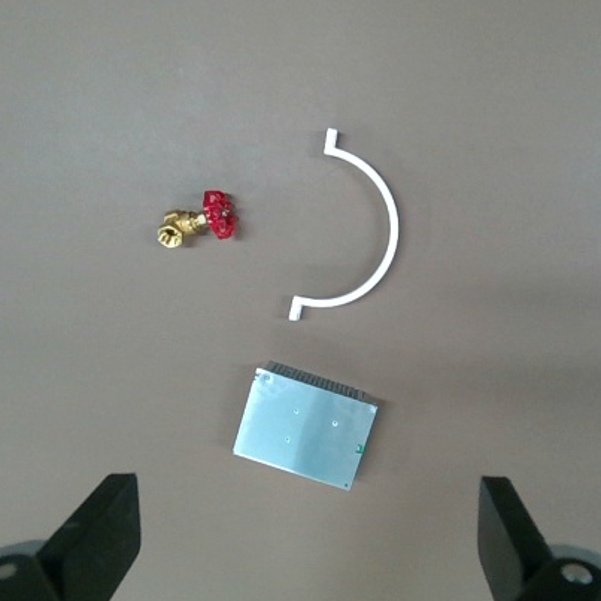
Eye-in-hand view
How far am I from the red valve near (218, 208), measured at the fingertips?
[A] 26.0 centimetres [B] 44.5 centimetres
Answer: [B]
